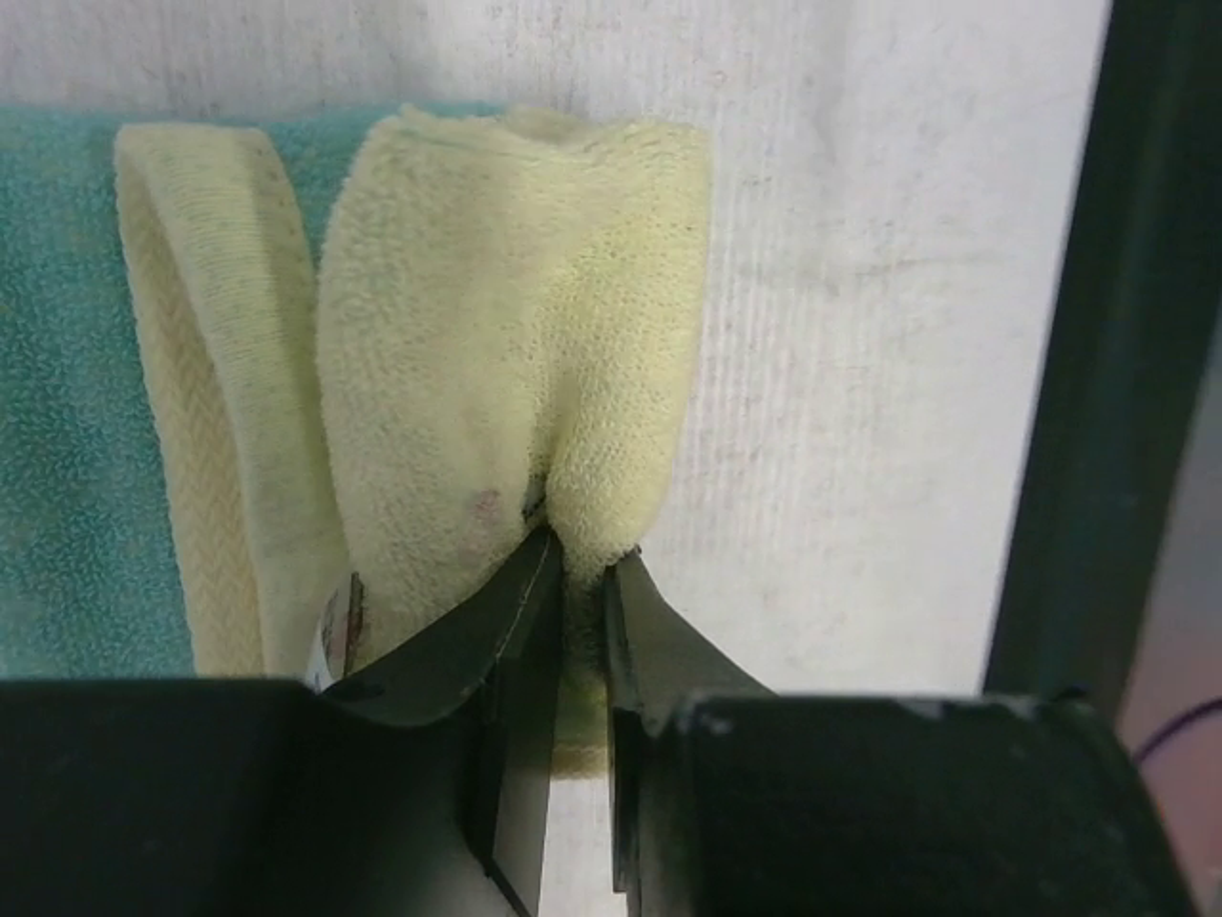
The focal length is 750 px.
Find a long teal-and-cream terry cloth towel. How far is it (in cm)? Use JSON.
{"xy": [485, 348], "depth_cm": 11.0}
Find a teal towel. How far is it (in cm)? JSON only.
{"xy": [90, 593], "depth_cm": 11.3}
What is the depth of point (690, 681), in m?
0.078
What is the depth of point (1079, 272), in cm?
25.0
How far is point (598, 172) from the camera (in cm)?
10.9
